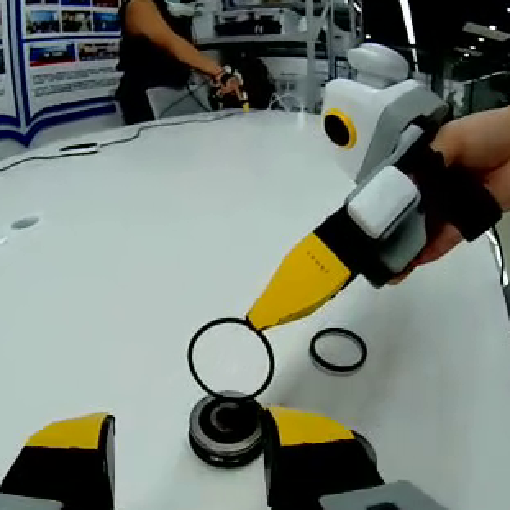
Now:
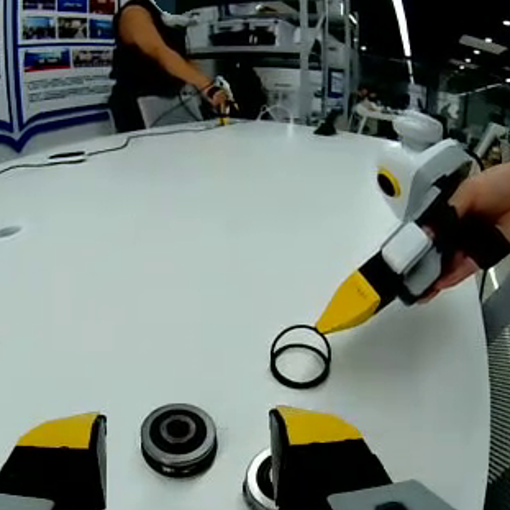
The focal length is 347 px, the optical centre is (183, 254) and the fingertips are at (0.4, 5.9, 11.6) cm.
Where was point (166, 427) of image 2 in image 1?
[216, 415]
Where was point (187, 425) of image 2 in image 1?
[237, 413]
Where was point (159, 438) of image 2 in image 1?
[209, 427]
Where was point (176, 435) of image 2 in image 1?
[225, 423]
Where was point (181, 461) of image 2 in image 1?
[231, 451]
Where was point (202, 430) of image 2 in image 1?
[252, 418]
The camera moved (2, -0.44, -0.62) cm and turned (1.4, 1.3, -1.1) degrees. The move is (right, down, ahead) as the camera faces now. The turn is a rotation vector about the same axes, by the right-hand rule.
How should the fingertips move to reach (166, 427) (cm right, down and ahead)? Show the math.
Same point in image 1: (216, 415)
Lens distortion: too large to triangulate
Depth ≈ 17.4 cm
Right of the camera ≈ -0.9 cm
Down from the camera ≈ 9.5 cm
Offset = (right, down, depth) - fingertips = (-0.9, 9.5, 17.4) - (0.4, 5.9, 11.6) = (-1.3, 3.6, 5.8) cm
Would closing now pinch that exact spot? no
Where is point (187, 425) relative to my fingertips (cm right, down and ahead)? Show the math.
Same point in image 1: (237, 413)
Lens distortion: too large to triangulate
Depth ≈ 17.6 cm
Right of the camera ≈ 0.2 cm
Down from the camera ≈ 9.5 cm
Offset = (right, down, depth) - fingertips = (0.2, 9.5, 17.6) - (0.4, 5.9, 11.6) = (-0.2, 3.6, 6.0) cm
Would closing now pinch that exact spot? no
